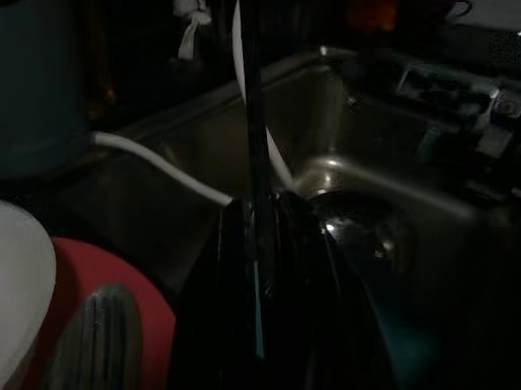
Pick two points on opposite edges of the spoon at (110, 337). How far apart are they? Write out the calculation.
Actual size ≈ 3.8 cm
Opposite edges: (60, 337), (142, 337)
Size in pixels = 142 − 60 = 82 px
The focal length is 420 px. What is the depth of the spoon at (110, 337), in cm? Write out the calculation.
Distance from the camera = focal length × actual size / size in pixels = 420 × 3.8 / 82 = 19.5 cm
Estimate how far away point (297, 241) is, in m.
0.082
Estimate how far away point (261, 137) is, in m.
0.116
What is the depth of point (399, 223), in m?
0.518
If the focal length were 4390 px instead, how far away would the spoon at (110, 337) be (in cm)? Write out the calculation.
Distance from the camera = focal length × actual size / size in pixels = 4390 × 3.8 / 82 = 203.4 cm
